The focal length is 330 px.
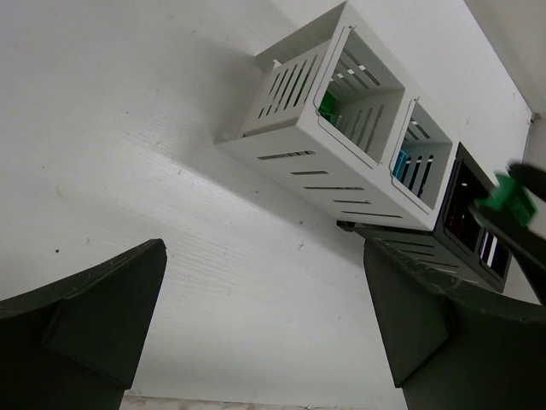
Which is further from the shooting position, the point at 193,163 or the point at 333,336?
the point at 333,336

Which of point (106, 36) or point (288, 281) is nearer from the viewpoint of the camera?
point (106, 36)

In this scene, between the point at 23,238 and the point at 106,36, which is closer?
the point at 23,238

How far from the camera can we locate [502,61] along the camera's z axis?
0.682 metres

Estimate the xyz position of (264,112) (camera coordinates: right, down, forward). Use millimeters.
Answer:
(-9, -86, 295)

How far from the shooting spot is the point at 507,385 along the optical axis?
0.061 metres

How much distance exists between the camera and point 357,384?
463 millimetres

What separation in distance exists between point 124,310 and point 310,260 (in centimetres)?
30.7

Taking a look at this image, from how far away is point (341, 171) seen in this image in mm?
264

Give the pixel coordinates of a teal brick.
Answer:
(400, 163)

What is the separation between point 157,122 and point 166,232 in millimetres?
98

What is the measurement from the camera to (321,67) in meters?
0.229

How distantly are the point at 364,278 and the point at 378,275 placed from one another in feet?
1.142

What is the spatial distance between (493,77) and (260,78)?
1.848ft

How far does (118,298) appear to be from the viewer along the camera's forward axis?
108mm

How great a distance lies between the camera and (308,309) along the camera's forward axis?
0.405 m

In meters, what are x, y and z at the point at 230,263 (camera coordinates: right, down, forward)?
(-0.046, 0.055, 0.341)

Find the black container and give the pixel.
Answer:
(426, 249)

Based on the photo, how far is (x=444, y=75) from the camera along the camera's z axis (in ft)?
1.828

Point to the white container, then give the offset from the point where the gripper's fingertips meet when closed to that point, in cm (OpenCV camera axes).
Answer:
(299, 128), offset (2.2, -7.0, 7.3)

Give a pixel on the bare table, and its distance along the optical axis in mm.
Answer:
(129,128), 280 mm
